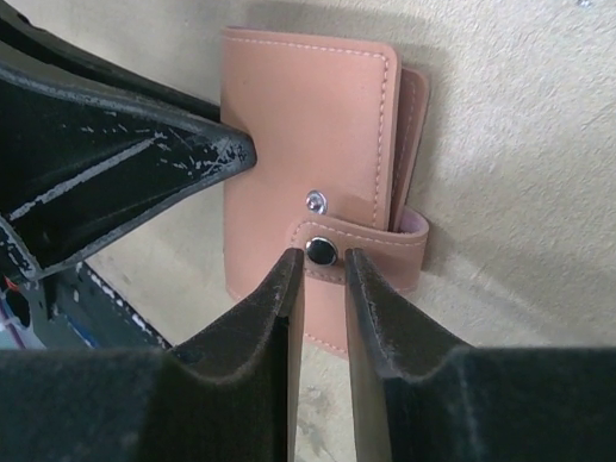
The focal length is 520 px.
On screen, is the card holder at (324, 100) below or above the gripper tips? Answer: above
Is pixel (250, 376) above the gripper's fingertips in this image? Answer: no
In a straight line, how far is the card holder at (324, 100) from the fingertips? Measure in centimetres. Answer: about 4.6 cm
